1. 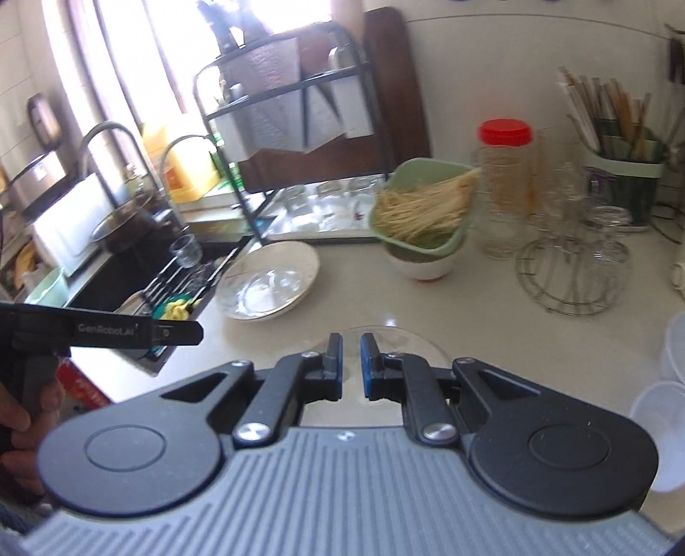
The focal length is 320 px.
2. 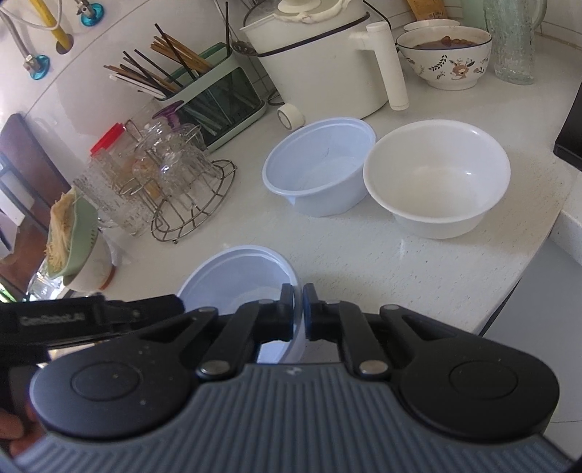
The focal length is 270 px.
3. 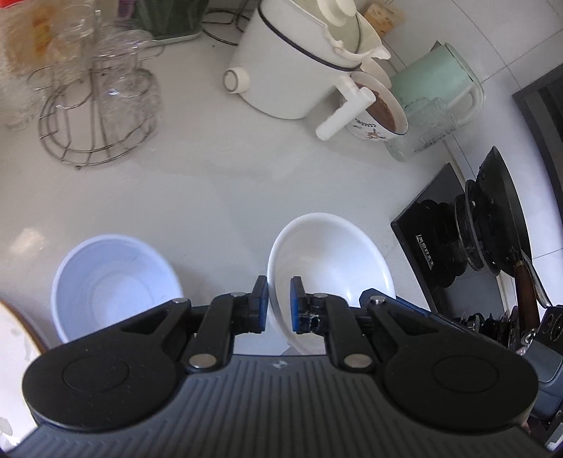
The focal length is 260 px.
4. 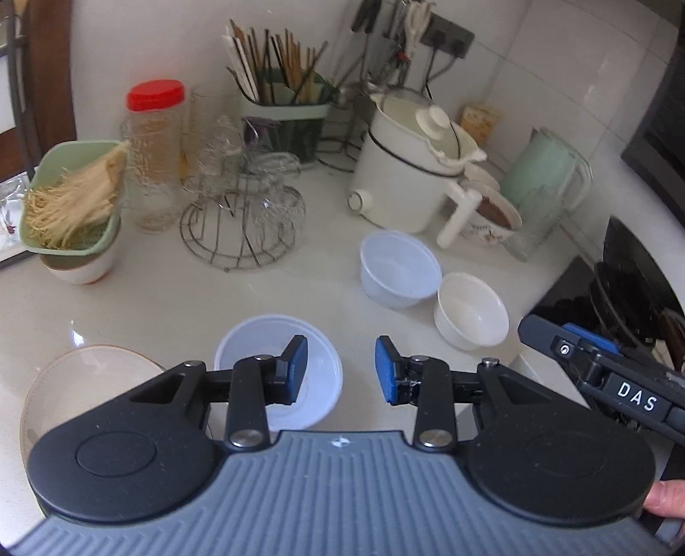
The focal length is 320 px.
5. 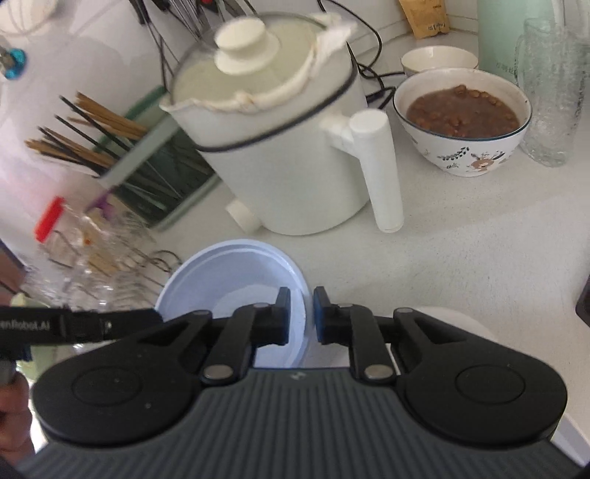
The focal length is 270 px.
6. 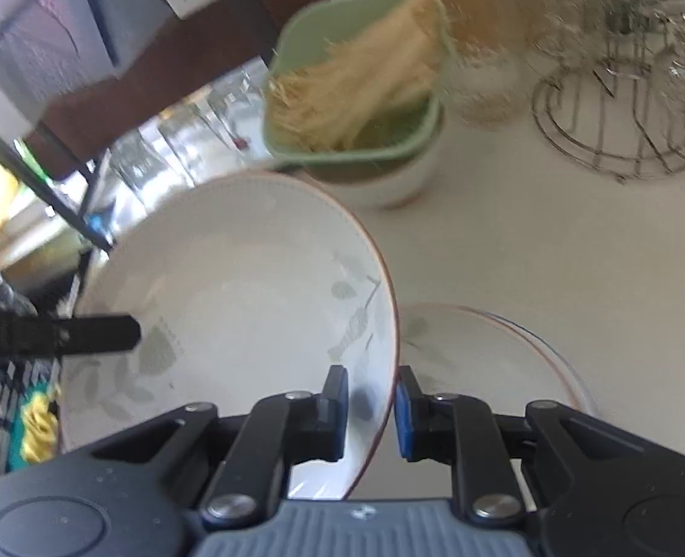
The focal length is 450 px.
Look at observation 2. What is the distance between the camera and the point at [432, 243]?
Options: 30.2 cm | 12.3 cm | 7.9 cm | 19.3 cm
19.3 cm
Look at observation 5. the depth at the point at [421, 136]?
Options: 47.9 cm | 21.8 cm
21.8 cm
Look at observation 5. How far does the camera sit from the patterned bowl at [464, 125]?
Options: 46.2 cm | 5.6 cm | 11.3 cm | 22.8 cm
22.8 cm
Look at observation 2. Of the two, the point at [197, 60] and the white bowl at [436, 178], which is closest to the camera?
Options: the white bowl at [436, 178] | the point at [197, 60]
the white bowl at [436, 178]
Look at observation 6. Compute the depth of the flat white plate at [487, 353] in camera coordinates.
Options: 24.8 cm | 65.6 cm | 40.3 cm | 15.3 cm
24.8 cm
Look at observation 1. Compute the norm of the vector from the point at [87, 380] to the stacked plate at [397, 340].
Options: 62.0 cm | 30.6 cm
62.0 cm
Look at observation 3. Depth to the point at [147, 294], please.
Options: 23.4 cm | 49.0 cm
23.4 cm
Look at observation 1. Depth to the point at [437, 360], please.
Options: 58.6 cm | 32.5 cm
32.5 cm
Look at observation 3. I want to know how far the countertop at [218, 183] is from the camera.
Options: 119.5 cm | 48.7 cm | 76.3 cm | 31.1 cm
31.1 cm
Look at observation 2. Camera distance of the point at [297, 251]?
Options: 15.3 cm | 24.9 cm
24.9 cm
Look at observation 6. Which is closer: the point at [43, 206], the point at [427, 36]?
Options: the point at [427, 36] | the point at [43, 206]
the point at [427, 36]
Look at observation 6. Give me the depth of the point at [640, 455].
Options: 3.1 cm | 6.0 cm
6.0 cm
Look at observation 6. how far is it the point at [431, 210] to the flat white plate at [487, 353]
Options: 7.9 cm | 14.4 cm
14.4 cm
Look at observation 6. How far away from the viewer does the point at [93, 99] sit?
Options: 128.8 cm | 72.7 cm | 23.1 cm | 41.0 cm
41.0 cm
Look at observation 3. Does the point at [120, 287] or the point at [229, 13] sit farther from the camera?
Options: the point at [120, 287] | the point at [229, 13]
the point at [229, 13]
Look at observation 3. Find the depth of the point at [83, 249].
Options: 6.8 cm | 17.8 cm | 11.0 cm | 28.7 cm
17.8 cm
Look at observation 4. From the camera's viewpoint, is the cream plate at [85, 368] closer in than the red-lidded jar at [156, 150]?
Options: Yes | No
Yes
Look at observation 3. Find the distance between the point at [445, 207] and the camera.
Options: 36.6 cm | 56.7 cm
56.7 cm
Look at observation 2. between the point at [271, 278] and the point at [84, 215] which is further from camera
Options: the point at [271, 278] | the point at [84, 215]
the point at [84, 215]
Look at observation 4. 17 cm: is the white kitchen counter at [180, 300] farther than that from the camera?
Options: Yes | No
Yes
